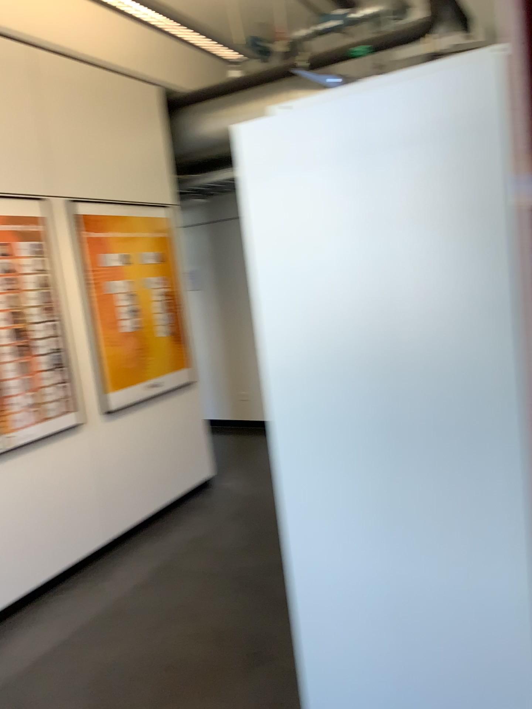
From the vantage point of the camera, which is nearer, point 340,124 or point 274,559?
point 340,124

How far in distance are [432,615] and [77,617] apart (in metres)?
2.30

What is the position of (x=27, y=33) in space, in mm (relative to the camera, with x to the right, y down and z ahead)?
(-1261, -1668, 3145)

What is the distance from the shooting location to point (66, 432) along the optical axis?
330cm

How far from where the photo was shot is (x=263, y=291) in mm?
1252

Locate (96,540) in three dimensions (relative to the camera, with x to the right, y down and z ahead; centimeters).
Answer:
(-99, 114, 349)

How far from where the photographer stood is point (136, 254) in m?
3.82

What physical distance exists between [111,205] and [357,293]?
2.86m

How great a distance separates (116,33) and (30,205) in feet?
4.36

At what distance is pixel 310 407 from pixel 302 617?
1.63 feet

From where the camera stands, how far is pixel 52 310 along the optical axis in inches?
127

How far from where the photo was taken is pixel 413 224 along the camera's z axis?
1.06 meters

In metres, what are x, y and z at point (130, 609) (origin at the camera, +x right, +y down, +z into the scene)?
(-0.67, 1.30, 2.94)

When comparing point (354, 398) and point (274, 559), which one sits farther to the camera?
point (274, 559)

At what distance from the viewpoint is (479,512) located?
3.55 ft

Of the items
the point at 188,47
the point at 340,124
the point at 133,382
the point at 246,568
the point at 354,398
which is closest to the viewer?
the point at 340,124

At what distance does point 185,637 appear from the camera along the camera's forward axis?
8.71 feet

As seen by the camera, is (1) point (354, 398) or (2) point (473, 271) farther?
(1) point (354, 398)

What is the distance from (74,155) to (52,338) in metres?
1.08

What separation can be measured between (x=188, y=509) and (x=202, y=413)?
0.71m

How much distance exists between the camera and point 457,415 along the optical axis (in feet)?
3.53

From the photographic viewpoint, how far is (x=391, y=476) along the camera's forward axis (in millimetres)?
1156

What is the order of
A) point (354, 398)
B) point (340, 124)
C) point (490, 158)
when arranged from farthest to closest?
point (354, 398) > point (340, 124) > point (490, 158)
